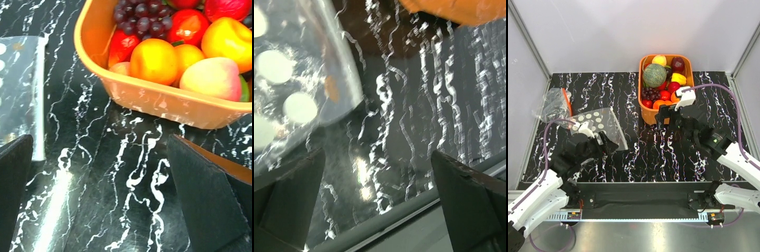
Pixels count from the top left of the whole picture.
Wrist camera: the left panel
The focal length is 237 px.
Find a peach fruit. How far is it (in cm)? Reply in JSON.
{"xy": [210, 78], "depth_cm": 28.2}
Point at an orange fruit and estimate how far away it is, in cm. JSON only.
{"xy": [154, 61], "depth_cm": 31.3}
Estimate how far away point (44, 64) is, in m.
0.508
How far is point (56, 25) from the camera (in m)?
0.539
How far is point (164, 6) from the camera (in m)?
0.372
